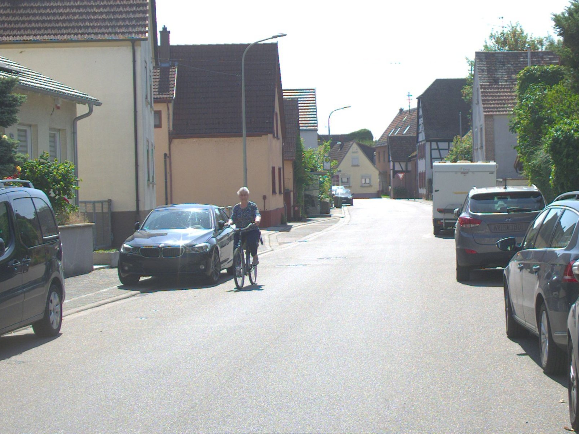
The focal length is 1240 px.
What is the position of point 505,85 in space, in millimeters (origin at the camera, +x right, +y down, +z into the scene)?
(13047, -7914, 74937)

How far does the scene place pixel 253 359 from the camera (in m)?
11.6

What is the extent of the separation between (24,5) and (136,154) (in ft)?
20.0

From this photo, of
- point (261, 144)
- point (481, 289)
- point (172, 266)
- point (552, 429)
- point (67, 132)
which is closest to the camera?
point (552, 429)

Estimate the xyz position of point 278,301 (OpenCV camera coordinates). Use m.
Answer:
(-0.16, 1.26, 18.75)

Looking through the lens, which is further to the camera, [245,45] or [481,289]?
[245,45]

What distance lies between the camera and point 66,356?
12.7 meters

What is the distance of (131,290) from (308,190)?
50.2 m

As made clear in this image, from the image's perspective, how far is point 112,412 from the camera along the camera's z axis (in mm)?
8995

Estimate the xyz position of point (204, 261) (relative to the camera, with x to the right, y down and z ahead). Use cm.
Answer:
(-156, 81, 2270)

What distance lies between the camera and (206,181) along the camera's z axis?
2312 inches

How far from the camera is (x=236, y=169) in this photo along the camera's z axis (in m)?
58.7

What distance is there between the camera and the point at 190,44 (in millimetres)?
61649

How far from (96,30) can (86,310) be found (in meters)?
22.2

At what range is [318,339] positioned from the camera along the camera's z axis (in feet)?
43.7

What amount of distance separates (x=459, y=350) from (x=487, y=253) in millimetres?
8838

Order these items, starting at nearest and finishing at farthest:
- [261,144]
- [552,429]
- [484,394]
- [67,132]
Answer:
1. [552,429]
2. [484,394]
3. [67,132]
4. [261,144]

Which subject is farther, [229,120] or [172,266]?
[229,120]

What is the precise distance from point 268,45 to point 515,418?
177 feet

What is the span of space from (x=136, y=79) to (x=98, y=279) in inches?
621

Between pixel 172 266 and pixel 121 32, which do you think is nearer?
pixel 172 266

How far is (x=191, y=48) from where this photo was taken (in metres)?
61.6

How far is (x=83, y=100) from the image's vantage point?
1278 inches
